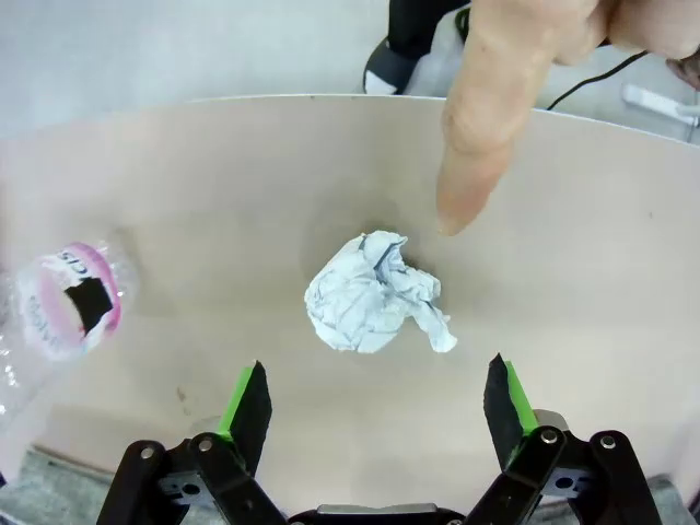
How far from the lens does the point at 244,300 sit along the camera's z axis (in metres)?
0.204

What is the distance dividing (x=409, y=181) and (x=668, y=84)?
49.04 inches

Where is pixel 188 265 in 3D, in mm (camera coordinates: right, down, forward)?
(-89, -2, 199)

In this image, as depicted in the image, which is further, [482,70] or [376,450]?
[376,450]

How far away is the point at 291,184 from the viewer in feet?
0.609

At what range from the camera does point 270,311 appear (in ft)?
0.674

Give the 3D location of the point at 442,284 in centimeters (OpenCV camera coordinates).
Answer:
(4.4, 0.8, 19.8)

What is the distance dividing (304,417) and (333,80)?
3.021 feet

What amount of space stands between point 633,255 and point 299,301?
0.191m

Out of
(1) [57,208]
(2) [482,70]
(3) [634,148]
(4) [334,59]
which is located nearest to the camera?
(2) [482,70]

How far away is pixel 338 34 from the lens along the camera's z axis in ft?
3.013

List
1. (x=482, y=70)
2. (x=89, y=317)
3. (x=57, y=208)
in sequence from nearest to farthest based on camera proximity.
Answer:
1. (x=482, y=70)
2. (x=89, y=317)
3. (x=57, y=208)

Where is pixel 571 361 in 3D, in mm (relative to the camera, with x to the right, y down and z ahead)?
(130, 56, 210)

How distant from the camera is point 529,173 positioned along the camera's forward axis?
18.0 cm

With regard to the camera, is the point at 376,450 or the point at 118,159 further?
the point at 376,450

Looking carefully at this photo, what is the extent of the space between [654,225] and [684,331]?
88 mm

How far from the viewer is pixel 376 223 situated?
0.623ft

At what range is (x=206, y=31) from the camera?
2.986 ft

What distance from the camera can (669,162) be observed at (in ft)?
0.562

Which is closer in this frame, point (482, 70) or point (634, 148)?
point (482, 70)

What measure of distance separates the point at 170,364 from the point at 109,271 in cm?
7.5

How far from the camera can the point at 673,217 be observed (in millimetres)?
181

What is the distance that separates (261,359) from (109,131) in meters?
0.154
